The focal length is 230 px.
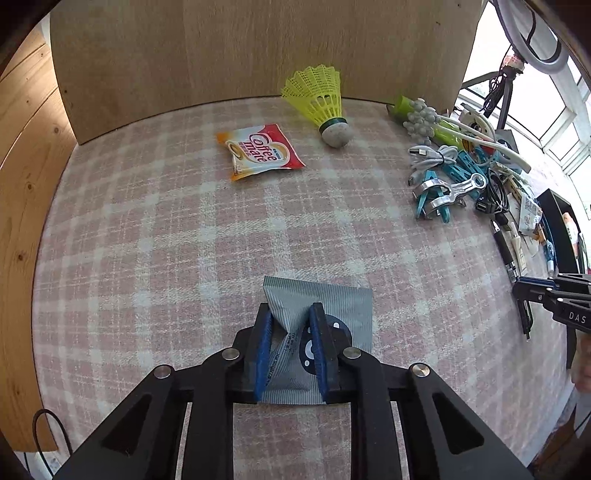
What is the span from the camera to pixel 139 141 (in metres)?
0.18

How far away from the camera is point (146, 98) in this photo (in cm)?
16.9

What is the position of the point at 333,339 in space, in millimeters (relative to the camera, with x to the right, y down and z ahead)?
(18, 38, 90)

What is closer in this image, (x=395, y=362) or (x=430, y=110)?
(x=395, y=362)

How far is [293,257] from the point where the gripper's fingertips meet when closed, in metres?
0.03

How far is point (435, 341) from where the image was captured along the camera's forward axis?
132mm

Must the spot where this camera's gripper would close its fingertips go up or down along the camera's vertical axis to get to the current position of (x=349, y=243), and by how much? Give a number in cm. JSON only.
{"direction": "up", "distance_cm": 4.0}

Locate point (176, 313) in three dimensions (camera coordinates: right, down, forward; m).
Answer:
(-0.072, 0.039, 0.124)

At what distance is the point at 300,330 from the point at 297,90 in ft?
0.64

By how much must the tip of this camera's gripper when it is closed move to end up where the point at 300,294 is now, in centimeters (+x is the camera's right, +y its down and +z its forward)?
(0.5, -1.1, -1.1)

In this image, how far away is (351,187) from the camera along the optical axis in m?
0.17

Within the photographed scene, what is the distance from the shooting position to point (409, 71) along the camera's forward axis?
19.4cm

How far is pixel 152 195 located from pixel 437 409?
21.2 cm

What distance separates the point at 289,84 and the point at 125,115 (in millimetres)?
191

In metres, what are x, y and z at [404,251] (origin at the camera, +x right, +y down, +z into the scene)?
(0.085, 0.000, 0.156)

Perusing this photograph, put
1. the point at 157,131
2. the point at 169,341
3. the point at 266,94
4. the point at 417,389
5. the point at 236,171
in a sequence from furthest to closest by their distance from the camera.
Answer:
the point at 266,94 → the point at 157,131 → the point at 236,171 → the point at 169,341 → the point at 417,389

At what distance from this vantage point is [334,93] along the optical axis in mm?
167

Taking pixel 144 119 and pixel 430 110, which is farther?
pixel 144 119

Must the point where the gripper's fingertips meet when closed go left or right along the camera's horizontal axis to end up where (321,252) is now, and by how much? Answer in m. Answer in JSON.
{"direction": "right", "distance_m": 0.020}

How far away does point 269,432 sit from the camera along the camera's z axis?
0.335 feet

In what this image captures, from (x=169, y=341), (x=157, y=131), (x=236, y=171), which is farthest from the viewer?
(x=157, y=131)

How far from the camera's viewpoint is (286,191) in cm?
16.5

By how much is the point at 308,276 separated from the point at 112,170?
210 mm

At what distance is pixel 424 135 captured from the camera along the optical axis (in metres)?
0.18

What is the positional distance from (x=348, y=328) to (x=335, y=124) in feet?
0.52

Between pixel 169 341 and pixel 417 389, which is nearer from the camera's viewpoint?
pixel 417 389

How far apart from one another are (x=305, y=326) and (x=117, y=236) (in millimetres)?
152
